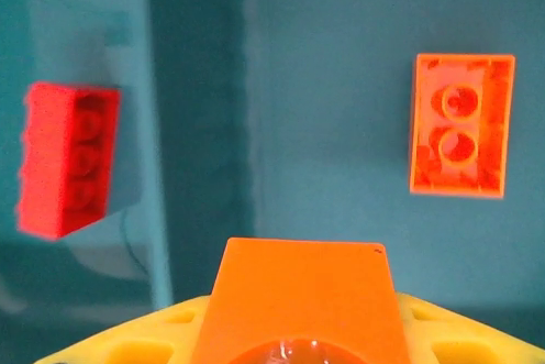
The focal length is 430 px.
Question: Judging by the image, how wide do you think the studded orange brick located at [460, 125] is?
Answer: approximately 3.2cm

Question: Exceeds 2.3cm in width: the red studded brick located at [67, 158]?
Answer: yes

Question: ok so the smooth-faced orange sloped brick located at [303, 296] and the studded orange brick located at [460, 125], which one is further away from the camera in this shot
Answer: the studded orange brick

